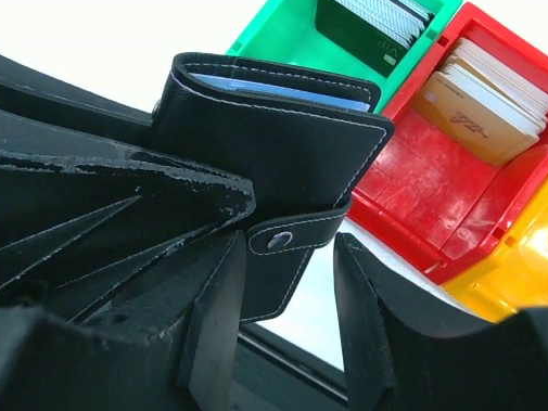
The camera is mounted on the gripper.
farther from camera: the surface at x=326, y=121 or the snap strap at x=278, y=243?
snap strap at x=278, y=243
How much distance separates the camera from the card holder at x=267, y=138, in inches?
5
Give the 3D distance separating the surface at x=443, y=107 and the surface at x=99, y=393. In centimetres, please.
35
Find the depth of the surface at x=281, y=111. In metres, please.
0.12
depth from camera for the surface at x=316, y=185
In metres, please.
0.14
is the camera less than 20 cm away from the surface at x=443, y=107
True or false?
False.
